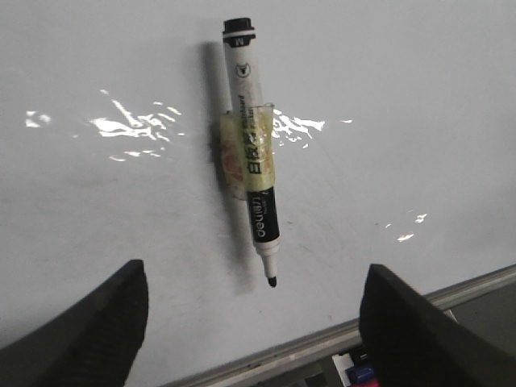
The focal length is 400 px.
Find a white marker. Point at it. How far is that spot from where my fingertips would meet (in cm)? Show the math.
Where the fingertips would meet: at (257, 290), depth ~ 11.6 cm
White marker: at (239, 38), depth ~ 17.0 cm
Ahead = object depth - fingertip depth = 17.0 - 11.6 = 5.4 cm
Right of the fingertips ~ -0.8 cm
Down from the fingertips ~ -9.2 cm
Straight-line distance = sqrt(ahead**2 + right**2 + down**2) = sqrt(5.4**2 + (-0.8)**2 + (-9.2)**2) = 10.7 cm
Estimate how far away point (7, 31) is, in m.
0.152
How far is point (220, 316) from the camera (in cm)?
23.3
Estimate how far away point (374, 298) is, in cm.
10.5
